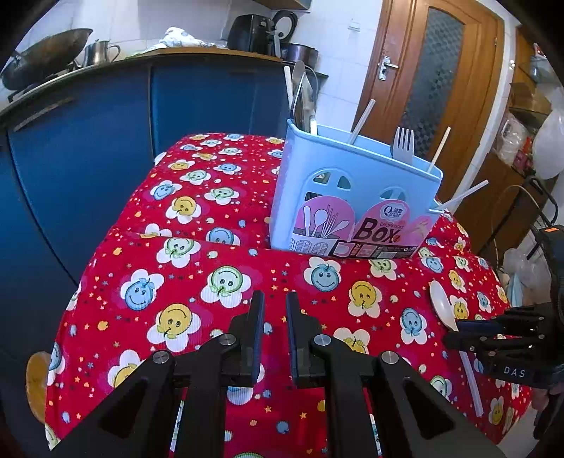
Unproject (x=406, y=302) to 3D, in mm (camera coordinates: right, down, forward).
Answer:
(127, 61, 181)

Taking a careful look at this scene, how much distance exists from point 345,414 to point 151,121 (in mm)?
644

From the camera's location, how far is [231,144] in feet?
1.260

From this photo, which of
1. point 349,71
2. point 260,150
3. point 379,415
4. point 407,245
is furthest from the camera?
point 349,71

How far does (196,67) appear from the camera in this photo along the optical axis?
0.445 m

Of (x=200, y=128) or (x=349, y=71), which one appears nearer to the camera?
(x=200, y=128)

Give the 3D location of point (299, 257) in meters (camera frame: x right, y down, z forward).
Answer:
(0.020, 0.015, 0.202)

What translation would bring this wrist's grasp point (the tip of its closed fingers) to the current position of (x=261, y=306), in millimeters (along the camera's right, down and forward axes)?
(-8, -2, -26)

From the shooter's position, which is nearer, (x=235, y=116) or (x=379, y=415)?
(x=379, y=415)

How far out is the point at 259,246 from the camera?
0.227m

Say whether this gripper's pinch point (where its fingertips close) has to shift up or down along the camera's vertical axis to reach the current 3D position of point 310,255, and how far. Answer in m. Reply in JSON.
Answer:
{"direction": "up", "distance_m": 0.021}

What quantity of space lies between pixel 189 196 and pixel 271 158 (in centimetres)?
17.6

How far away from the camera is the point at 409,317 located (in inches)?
6.66

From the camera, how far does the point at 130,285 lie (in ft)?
0.493

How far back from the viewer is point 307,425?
0.332 ft

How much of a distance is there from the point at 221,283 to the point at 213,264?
2.0 centimetres

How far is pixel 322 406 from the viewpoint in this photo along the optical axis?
0.111 metres

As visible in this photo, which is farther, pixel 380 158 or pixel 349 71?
pixel 349 71

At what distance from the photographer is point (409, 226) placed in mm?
194

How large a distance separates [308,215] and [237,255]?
72 millimetres

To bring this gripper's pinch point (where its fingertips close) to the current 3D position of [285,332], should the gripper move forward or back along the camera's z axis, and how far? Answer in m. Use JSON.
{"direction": "forward", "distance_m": 0.019}

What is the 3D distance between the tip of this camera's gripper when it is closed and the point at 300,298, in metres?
0.048

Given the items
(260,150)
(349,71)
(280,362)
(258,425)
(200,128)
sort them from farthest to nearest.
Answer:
(349,71) → (200,128) → (260,150) → (280,362) → (258,425)

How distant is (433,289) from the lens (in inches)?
7.27

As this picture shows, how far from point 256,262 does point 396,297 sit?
0.139m

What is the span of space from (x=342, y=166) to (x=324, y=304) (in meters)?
0.110

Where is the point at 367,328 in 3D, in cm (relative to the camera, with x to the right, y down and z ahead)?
(7.4, 7.2, 15.8)
